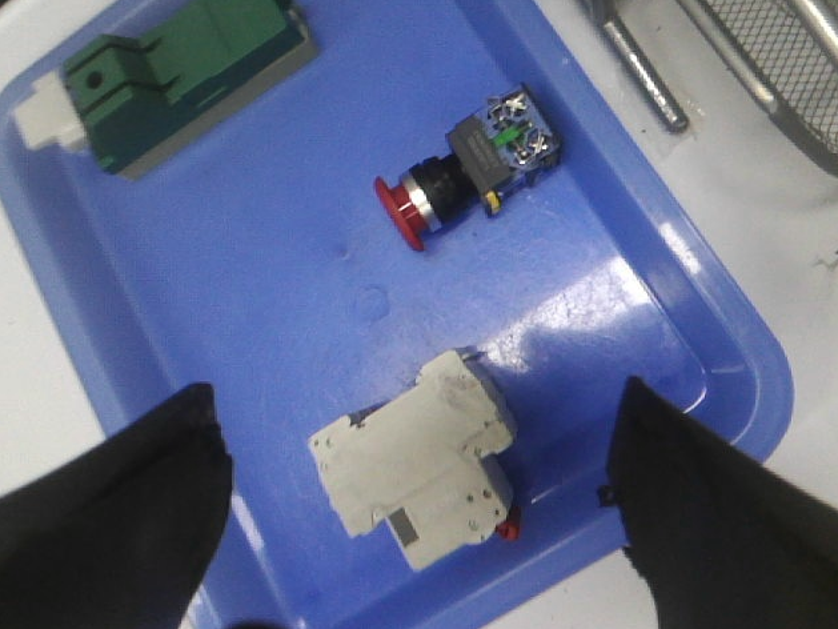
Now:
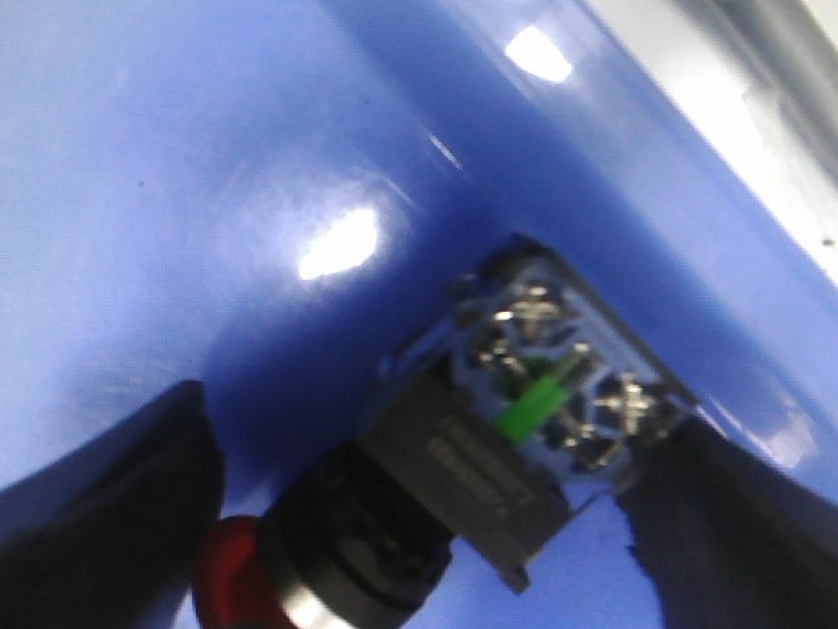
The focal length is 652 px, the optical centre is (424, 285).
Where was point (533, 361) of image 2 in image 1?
[509, 120]
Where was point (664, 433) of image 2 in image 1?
[546, 159]
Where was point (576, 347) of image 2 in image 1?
[524, 118]
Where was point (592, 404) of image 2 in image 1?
[526, 139]
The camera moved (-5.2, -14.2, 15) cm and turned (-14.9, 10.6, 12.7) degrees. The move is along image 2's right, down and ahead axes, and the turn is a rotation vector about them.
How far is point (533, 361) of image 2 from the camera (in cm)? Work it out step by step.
Same point in image 1: (509, 120)
Lens distortion: small
Corrected for the turn = (509, 120) rotated by (14.9, -10.6, -12.7) degrees = (328, -79)
Parallax in y = -79 − 361 = -440 px
Pixels from centre = -79 − 285 = -364 px
Depth = (focal length × move down − pixels from centre × move ahead) ÷ parallax = (652 × (-14.2) − (-364) × 15) ÷ (-440) = (-9258.4 − (-5460)) ÷ (-440) = -3798.4 ÷ (-440) = 8.6 cm
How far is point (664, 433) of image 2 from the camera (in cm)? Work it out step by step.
Same point in image 1: (546, 159)
Lens distortion: small
Corrected for the turn = (546, 159) rotated by (14.9, -10.6, -12.7) degrees = (377, -39)
Parallax in y = -39 − 433 = -472 px
Pixels from centre = -39 − 285 = -324 px
Depth = (focal length × move down − pixels from centre × move ahead) ÷ parallax = (652 × (-14.2) − (-324) × 15) ÷ (-472) = (-9258.4 − (-4860)) ÷ (-472) = -4398.4 ÷ (-472) = 9.3 cm
